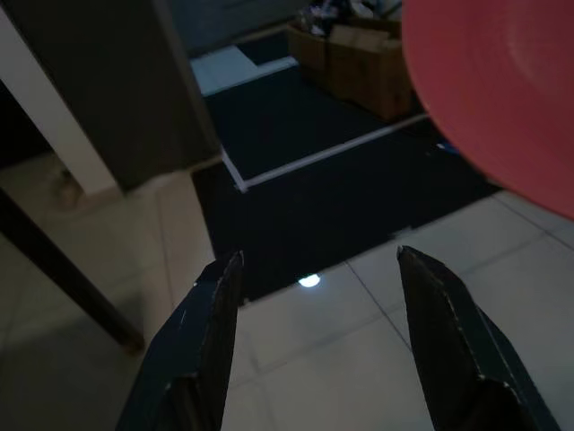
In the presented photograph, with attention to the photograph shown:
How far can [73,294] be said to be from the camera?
82.2cm

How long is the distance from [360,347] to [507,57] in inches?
31.85

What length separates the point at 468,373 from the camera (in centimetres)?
6.9

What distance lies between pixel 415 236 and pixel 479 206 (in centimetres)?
22.9

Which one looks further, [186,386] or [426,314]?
[426,314]

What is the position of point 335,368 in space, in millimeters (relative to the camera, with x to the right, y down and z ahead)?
(107, 359, 843)

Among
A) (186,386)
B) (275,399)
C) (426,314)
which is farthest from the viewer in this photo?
(275,399)

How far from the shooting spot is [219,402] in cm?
8.1

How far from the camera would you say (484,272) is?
3.054ft

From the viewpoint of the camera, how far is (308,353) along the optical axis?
0.88 metres

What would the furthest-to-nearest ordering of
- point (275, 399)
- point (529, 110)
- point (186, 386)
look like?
point (275, 399) → point (529, 110) → point (186, 386)

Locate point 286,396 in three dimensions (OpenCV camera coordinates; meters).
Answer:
(-0.008, 0.414, 0.822)

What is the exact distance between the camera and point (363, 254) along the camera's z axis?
106.2 cm

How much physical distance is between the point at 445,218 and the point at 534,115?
102.0cm

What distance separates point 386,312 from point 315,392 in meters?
0.26

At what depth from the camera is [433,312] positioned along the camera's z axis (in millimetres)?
84

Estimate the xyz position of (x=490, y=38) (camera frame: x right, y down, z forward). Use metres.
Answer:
(0.090, -0.079, 0.163)

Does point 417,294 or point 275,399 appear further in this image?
point 275,399

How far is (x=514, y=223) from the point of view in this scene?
1026 millimetres

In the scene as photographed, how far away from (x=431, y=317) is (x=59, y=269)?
88.5 cm

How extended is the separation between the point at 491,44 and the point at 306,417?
807 millimetres

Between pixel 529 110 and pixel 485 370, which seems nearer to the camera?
pixel 485 370

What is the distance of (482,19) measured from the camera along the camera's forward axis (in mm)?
164
